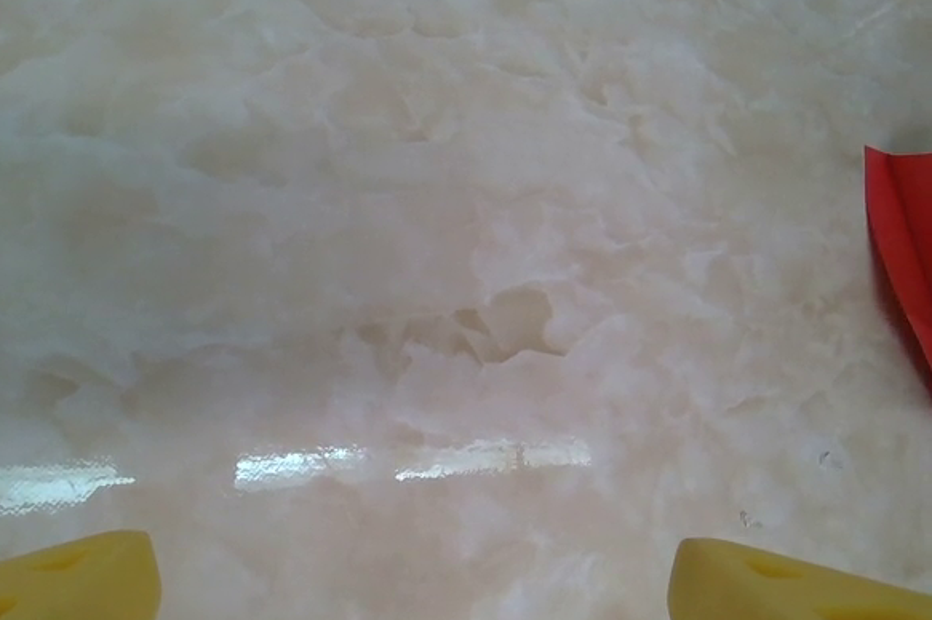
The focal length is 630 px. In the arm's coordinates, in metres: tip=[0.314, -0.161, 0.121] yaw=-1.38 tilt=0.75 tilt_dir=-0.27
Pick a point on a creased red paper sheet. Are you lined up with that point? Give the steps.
Creased red paper sheet: pixel (897, 179)
Where the gripper would land if it went straight down: (278, 512)
Offset right in the image ≈ 0.299 m
Offset up in the image ≈ 0.156 m
Image right, in the arm's axes = (cos(yaw), sin(yaw)) = (cos(-1.38), sin(-1.38)) = (0.190, -0.982)
Image up, in the arm's axes = (-sin(yaw), cos(yaw)) = (0.982, 0.190)
Move = offset right × image right + offset up × image up = 0.299 × (0.190, -0.982) + 0.156 × (0.982, 0.190) = (0.210, -0.264) m
New position = tip + move = (0.314, -0.161) + (0.210, -0.264) = (0.524, -0.425) m
Distance to move = √(0.210² + (-0.264)²) = 0.337 m
Lined up (within 0.02 m)? 0.337 ≥ 0.02, so no
